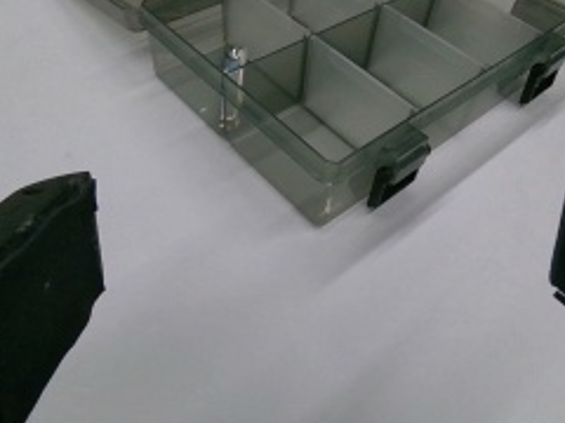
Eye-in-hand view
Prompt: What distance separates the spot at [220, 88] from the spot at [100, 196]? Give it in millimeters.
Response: Around 67 mm

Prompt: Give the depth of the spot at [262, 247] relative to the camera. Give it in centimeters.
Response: Around 20.5 cm

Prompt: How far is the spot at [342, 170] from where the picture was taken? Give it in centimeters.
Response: Around 18.2 cm

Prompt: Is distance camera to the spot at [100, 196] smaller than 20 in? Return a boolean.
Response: True

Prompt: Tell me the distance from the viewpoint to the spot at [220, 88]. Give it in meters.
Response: Around 0.209 m

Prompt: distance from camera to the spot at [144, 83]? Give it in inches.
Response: Around 10.2 in

